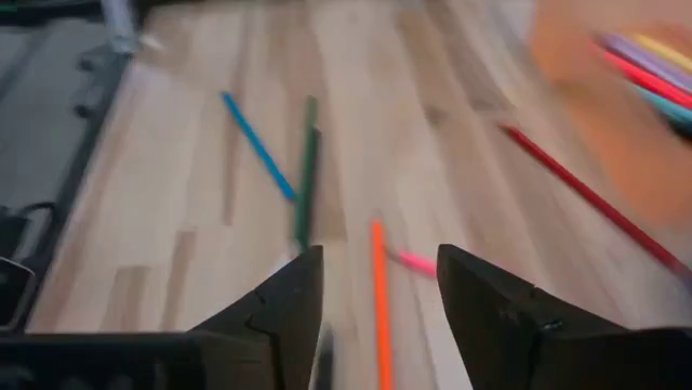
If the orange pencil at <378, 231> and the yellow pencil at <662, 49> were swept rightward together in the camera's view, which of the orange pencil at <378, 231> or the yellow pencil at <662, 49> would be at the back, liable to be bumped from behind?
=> the orange pencil
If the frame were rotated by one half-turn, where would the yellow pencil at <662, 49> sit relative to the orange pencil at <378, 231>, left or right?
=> left
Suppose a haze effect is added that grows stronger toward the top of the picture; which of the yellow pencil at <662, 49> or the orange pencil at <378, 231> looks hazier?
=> the yellow pencil
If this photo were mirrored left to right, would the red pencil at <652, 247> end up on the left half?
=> yes
